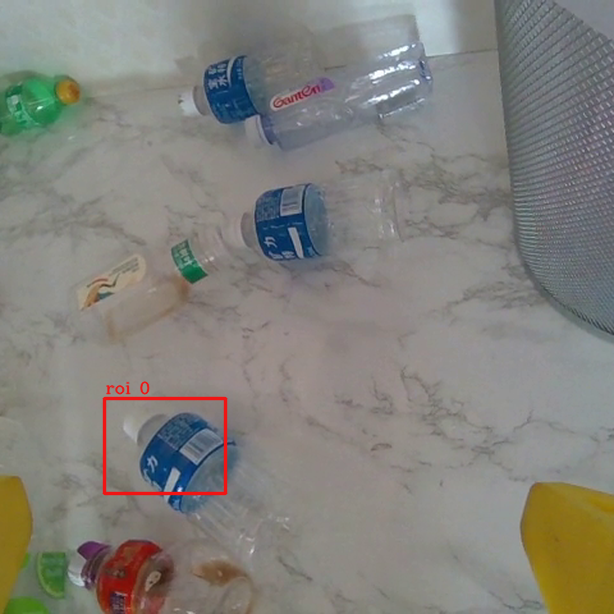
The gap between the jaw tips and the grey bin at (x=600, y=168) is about 21.1 cm.
